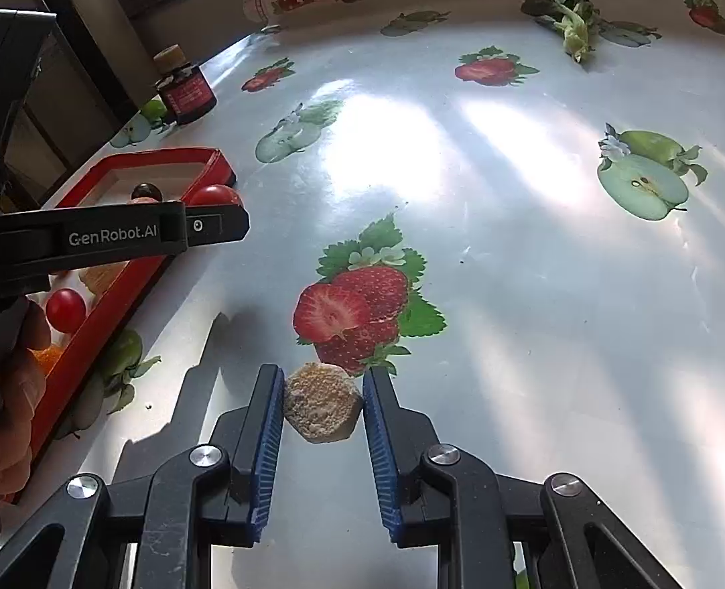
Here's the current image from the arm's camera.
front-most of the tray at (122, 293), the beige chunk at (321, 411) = the beige chunk
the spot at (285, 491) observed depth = 153 millimeters
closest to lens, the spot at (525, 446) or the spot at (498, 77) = the spot at (525, 446)
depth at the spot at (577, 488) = 71 millimeters
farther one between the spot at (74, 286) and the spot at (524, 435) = the spot at (74, 286)
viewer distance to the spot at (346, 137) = 299 millimeters
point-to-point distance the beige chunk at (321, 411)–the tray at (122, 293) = 178 millimeters
